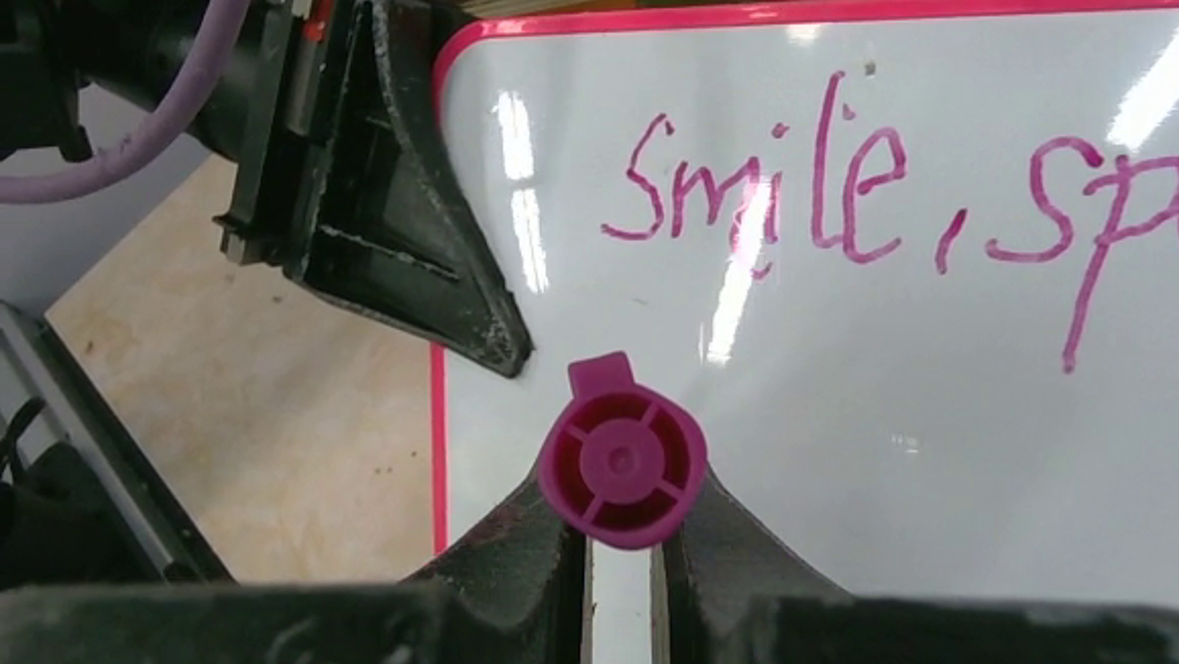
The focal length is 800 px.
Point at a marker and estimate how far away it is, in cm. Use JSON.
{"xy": [624, 467], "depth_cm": 8.7}
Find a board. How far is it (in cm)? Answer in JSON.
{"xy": [978, 502], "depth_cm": 20.8}
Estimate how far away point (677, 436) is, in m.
0.089
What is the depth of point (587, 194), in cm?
24.3
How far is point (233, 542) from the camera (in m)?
0.440
